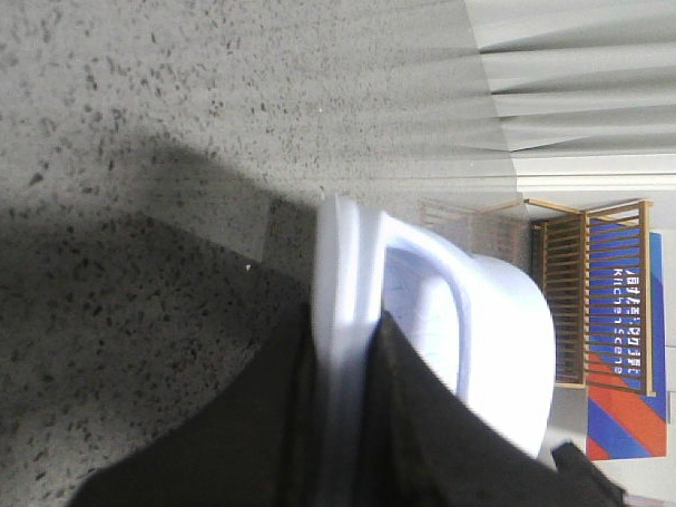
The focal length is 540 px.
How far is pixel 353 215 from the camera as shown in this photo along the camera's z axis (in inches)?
4.77

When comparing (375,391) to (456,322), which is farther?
(456,322)

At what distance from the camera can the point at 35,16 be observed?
11.7 centimetres

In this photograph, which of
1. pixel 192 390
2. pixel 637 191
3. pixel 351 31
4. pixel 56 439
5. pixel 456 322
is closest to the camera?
pixel 56 439

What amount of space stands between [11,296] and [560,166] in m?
1.10

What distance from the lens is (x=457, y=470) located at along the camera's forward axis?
0.07 meters

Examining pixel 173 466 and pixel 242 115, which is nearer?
pixel 173 466

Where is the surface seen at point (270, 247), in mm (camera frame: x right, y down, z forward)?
(-27, -2, 214)

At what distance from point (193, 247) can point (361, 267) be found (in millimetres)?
74

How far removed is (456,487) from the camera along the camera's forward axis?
6.2 centimetres

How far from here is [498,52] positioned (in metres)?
0.67

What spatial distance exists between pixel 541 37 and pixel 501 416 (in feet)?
1.90

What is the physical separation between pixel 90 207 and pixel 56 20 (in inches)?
1.70

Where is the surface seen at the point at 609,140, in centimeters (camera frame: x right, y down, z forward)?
(46.7, -19.4, 93.3)

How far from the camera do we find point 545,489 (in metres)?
0.06

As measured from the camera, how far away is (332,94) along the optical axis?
26.4 centimetres

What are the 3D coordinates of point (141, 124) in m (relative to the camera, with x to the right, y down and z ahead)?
(-0.053, -0.035, 0.148)

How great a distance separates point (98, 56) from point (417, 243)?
95 millimetres

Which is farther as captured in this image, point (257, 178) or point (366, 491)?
point (257, 178)

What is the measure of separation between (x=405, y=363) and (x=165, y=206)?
9.3 centimetres

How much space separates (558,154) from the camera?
101.4 cm

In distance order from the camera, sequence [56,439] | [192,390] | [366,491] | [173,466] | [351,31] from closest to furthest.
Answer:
[173,466], [366,491], [56,439], [192,390], [351,31]

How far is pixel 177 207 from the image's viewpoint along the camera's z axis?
0.16 meters
